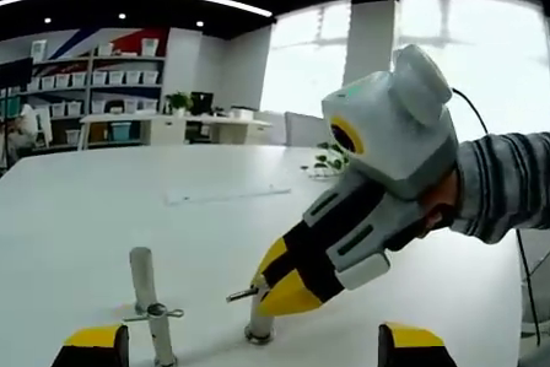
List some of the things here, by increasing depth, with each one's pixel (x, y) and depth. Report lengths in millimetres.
gray chair: [302, 130], 1440 mm
white desk: [157, 129], 2610 mm
green potted plant: [178, 103], 3015 mm
white storage bin: [63, 80], 3408 mm
white storage bin: [79, 79], 3546 mm
white storage bin: [98, 77], 3713 mm
white storage bin: [74, 108], 3715 mm
white storage bin: [73, 136], 3829 mm
white storage bin: [114, 77], 3868 mm
white storage bin: [149, 46], 3991 mm
white storage bin: [149, 77], 4233 mm
white storage bin: [130, 104], 4241 mm

